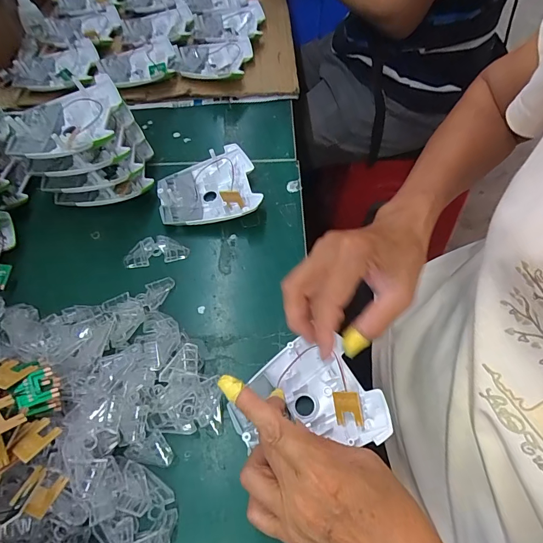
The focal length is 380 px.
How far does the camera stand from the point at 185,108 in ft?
1.748

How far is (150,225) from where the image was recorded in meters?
0.411

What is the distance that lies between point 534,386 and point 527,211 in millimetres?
128

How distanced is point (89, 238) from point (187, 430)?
237 millimetres

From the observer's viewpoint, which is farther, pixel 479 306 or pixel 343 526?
pixel 479 306

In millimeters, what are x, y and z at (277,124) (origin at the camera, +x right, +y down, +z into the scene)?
(8, -196, 504)

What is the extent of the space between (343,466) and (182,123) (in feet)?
1.487

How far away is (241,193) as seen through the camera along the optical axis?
1.384 ft

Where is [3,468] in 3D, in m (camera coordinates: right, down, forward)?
(-0.167, 0.123, 0.236)

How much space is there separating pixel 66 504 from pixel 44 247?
25.9cm

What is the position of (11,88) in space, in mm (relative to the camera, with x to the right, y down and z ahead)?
(-375, -265, 547)

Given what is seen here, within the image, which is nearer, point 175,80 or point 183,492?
point 183,492

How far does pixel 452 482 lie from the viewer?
0.329 m

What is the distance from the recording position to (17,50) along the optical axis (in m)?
0.609

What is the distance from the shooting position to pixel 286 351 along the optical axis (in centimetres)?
31.9

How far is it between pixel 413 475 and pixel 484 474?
0.075 metres

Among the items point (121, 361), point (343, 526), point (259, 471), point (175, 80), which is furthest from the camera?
point (175, 80)

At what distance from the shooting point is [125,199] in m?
0.415

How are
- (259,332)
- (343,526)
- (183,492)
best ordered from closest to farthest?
(343,526)
(183,492)
(259,332)

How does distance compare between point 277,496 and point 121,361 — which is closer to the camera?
point 277,496

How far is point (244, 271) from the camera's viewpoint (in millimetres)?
383

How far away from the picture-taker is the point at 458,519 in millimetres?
326

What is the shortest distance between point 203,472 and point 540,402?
254 mm
